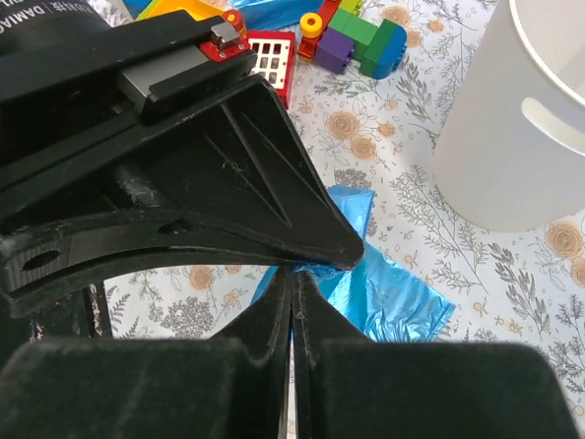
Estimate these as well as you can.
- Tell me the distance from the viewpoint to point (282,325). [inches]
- Estimated at 3.5 in.
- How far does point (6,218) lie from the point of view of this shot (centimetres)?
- Close to 7.9 cm.
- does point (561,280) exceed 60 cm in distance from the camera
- No
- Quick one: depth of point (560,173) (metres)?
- 0.272 m.
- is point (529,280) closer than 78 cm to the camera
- Yes
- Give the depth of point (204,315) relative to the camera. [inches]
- That's 17.2 in.
